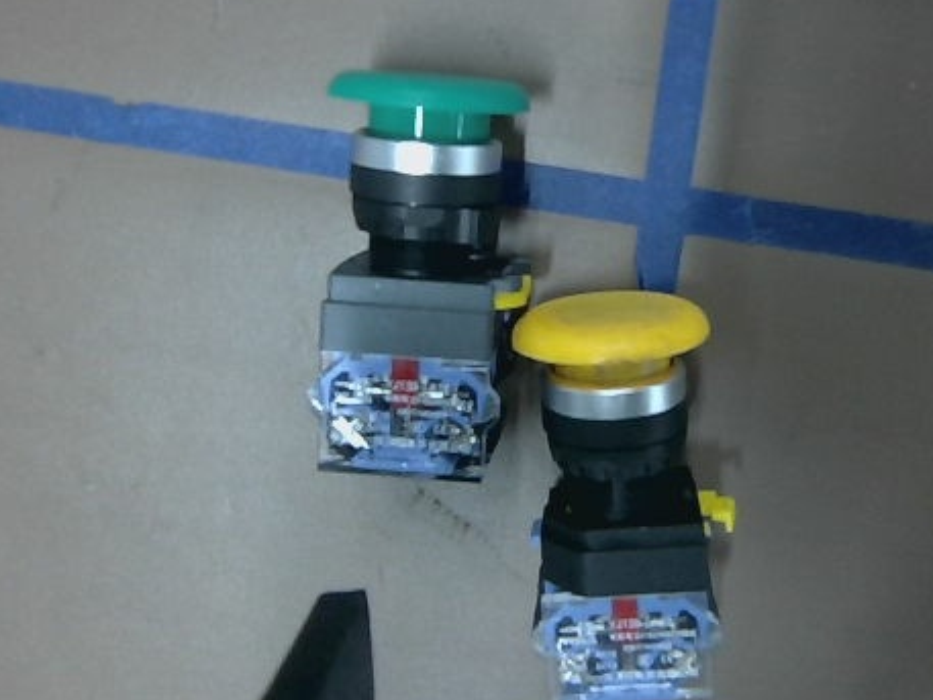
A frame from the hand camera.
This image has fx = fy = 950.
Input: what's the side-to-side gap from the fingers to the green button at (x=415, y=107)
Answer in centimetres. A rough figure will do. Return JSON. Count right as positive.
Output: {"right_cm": -4}
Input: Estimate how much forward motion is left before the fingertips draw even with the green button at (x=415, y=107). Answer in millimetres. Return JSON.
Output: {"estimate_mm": 20}
